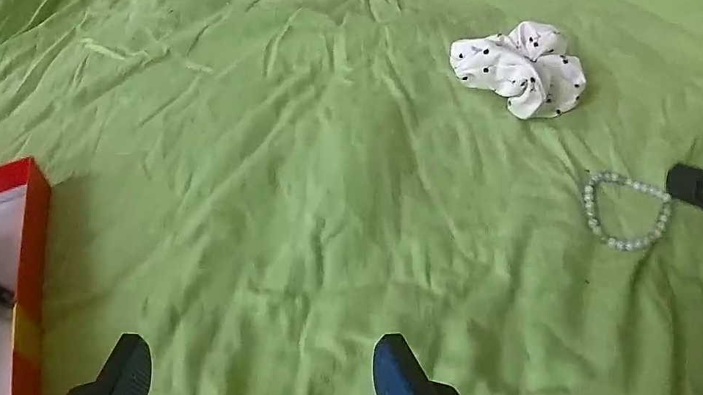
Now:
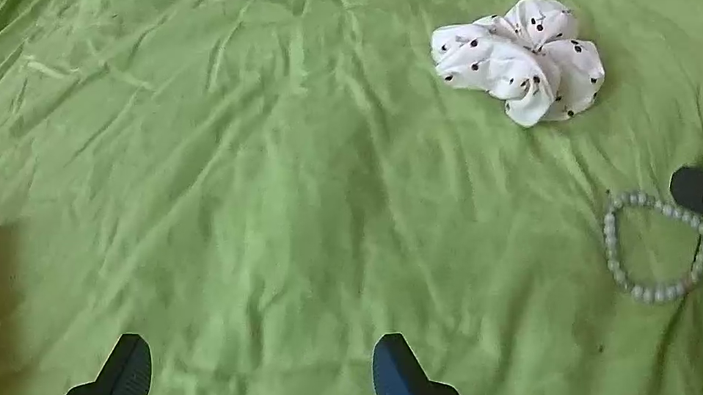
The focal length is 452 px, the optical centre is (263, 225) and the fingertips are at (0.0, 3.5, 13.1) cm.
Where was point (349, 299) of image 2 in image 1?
[391, 237]
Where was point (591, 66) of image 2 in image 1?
[575, 75]
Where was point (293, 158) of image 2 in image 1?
[344, 129]
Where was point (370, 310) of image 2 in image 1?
[407, 245]
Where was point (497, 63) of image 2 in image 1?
[503, 68]
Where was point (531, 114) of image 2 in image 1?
[527, 107]
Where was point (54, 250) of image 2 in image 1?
[126, 198]
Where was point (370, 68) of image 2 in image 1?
[399, 69]
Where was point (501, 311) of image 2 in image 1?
[508, 247]
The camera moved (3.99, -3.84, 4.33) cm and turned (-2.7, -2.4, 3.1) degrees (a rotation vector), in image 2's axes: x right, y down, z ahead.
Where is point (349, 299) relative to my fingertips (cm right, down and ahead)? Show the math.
Same point in image 1: (391, 237)
Lens distortion: small
Corrected for the turn = (391, 237) rotated by (2.7, 2.4, -3.1) degrees = (412, 208)
Disparity in y = 208 − 299 = -91 px
Pixels from centre = 208 − 225 = -17 px
Depth = (focal length × move down − pixels from centre × move ahead) / disparity = (452 × (-3.84) − (-17) × 4.33) / (-91) = (-1735.68 − (-73.61)) / (-91) = -1662.07 / (-91) = 18.3 cm
Right of the camera = (x − centre x) × depth / focal length = (349 − 263) × 18.3 / 452 = 3.5 cm
Down from the camera = (y − centre y) × depth / focal length = (299 − 225) × 18.3 / 452 = 3.0 cm
Offset = (right, down, depth) − fingertips = (3.5, 3.0, 18.3) − (0.0, 3.5, 13.1) = (3.5, -0.5, 5.2) cm
Between the fingers? no
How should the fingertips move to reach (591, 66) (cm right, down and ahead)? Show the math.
Same point in image 1: (575, 75)
Lens distortion: too large to triangulate
Depth ≈ 17.2 cm
Right of the camera ≈ 16.4 cm
Down from the camera ≈ -8.0 cm
Offset = (right, down, depth) − fingertips = (16.4, -8.0, 17.2) − (0.0, 3.5, 13.1) = (16.4, -11.5, 4.1) cm
Between the fingers? no
